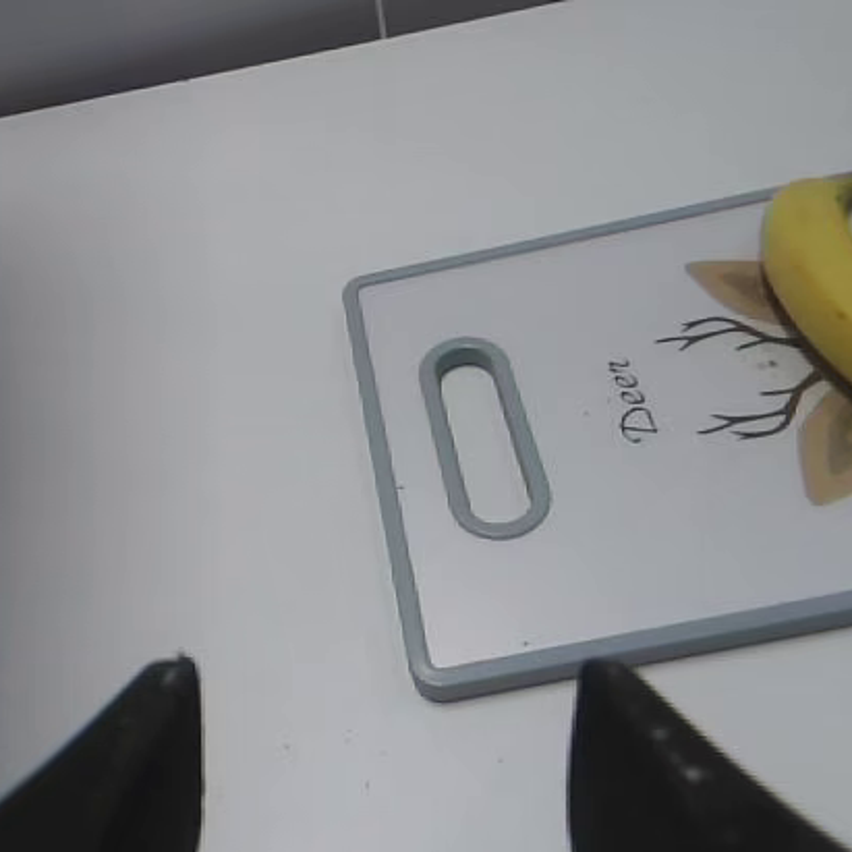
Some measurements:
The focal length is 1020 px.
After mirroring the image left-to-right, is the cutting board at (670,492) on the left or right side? left
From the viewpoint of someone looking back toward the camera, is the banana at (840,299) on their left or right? left
